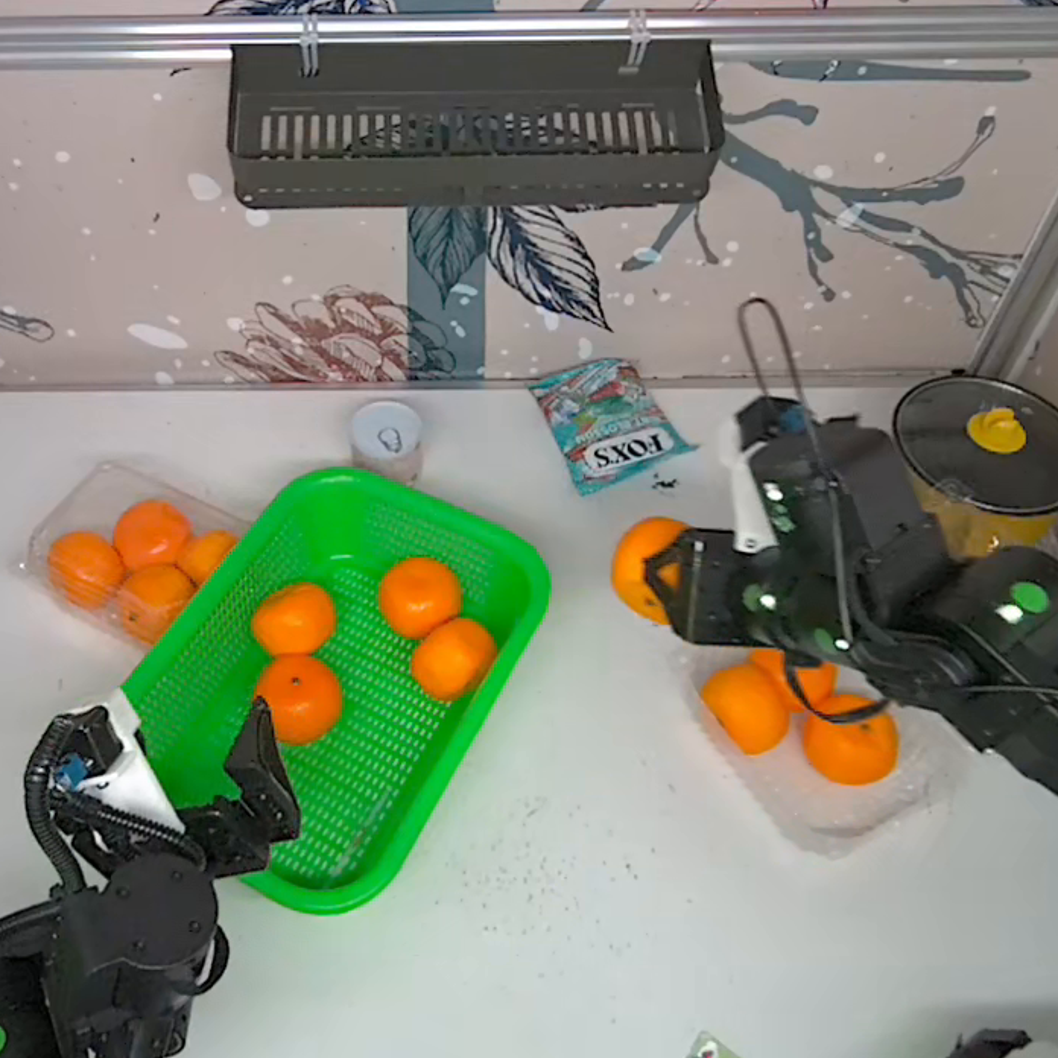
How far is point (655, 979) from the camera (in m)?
0.835
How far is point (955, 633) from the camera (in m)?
0.478
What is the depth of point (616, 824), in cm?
91.3
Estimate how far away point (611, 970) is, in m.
0.842
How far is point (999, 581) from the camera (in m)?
0.492
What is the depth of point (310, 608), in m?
0.969
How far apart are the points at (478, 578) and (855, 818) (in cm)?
37.0
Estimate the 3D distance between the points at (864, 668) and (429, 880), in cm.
47.3
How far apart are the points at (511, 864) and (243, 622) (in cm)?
30.9
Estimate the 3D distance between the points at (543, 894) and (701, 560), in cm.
37.3
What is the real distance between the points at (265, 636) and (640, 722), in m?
0.340
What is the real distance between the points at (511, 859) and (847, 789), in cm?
28.8
